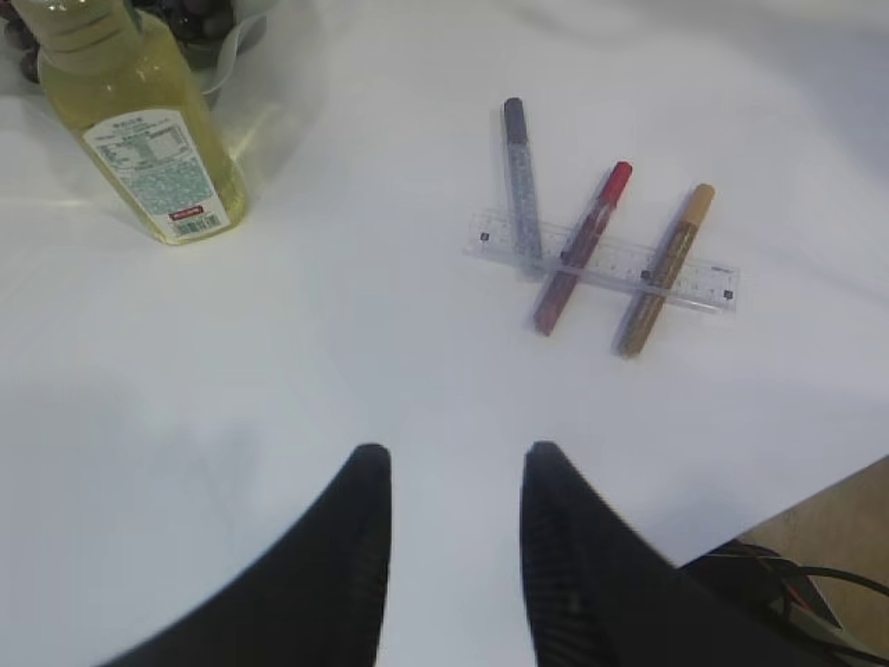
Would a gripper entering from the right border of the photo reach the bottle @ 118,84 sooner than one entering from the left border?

no

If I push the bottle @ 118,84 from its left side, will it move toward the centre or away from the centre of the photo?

toward the centre

